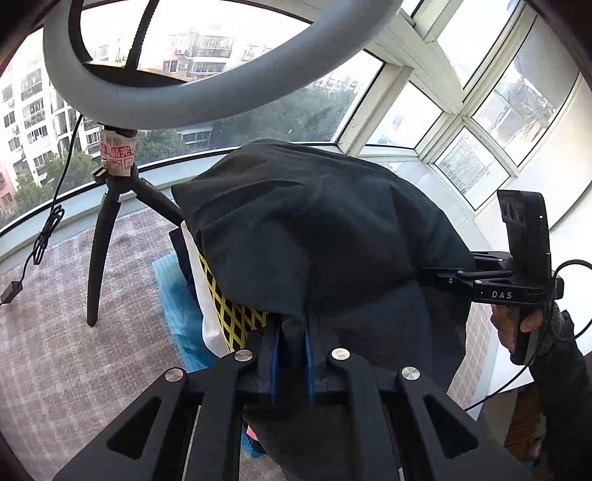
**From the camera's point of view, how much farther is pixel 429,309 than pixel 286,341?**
approx. 2.4 inches

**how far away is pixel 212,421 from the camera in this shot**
approx. 1.7 inches

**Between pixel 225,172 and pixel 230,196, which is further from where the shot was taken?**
pixel 225,172

